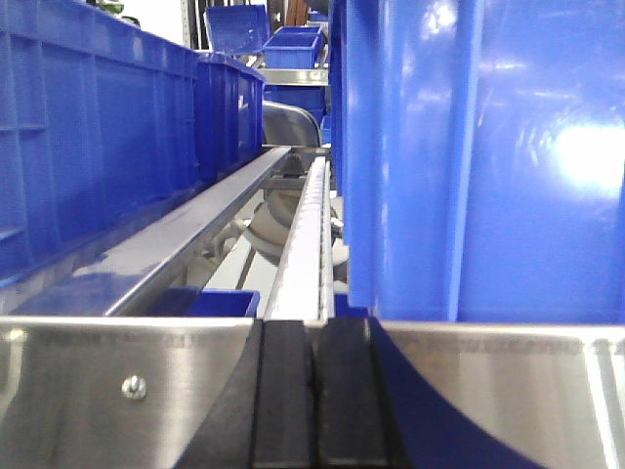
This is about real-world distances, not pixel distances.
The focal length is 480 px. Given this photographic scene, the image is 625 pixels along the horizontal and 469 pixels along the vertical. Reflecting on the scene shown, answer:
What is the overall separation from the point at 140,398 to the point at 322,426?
144mm

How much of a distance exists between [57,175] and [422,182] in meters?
0.241

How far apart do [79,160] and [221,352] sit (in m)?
0.207

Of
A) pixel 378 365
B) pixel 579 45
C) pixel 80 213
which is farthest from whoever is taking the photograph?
pixel 80 213

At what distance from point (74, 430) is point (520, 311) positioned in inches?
7.36

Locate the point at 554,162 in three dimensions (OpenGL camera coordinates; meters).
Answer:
(0.095, 0.021, -0.190)

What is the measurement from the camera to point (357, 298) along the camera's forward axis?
0.231 meters

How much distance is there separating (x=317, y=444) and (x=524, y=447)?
0.536 ft

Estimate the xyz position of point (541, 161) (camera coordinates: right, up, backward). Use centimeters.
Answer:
(9.0, 2.2, -19.0)

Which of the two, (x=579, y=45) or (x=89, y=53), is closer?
(x=579, y=45)

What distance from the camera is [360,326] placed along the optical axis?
105 millimetres

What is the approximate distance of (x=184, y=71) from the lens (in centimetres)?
55.7

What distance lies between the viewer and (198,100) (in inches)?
24.58

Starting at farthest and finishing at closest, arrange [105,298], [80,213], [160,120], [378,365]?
[160,120]
[80,213]
[105,298]
[378,365]

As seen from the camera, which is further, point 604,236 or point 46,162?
point 46,162

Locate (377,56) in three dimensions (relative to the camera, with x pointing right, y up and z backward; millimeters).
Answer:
(27, 66, -198)

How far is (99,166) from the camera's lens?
14.41 inches

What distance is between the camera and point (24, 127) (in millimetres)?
282

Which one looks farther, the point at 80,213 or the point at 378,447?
the point at 80,213

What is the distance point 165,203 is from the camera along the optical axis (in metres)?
0.485

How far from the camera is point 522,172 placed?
0.191 metres

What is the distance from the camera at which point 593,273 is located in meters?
0.200

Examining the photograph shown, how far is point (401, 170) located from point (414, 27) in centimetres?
5.3
